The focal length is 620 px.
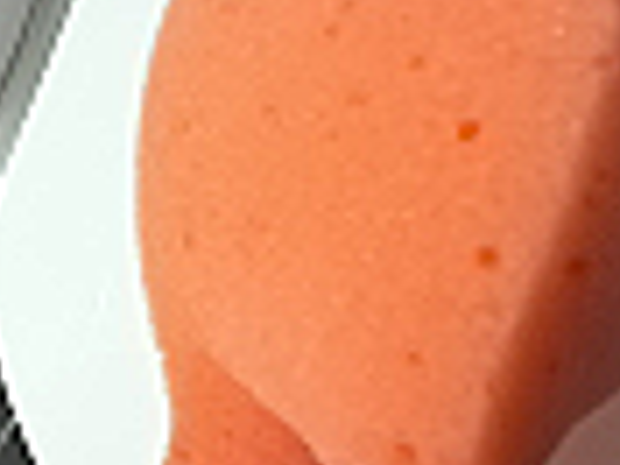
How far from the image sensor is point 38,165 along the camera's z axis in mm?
388

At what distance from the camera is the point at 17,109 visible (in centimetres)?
49.3

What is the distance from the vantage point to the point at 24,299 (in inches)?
14.79

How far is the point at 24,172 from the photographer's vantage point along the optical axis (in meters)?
0.396

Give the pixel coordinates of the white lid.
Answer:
(66, 278)

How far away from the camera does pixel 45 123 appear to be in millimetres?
386

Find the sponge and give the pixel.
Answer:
(440,193)
